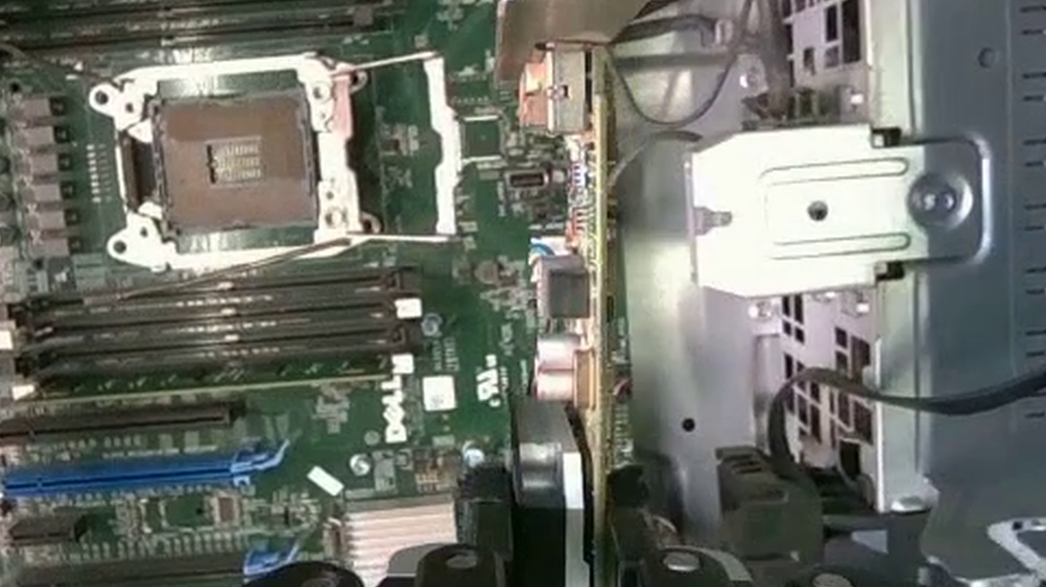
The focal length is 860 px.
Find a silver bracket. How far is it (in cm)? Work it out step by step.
Pixel: (804, 208)
Edges: (692, 218), (982, 197)
Span in the image = sqrt((982 - 692)^2 + (218 - 197)^2) = 291 px
Real span ≈ 8.7 cm
Distance = focal length * real span / span in the image = 860 * 8.7 / 291 = 25.7 cm
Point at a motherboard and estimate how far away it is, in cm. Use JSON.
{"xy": [193, 212], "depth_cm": 32.3}
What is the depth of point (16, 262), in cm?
32.6
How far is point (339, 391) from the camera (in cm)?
33.5
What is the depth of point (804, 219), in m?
0.251
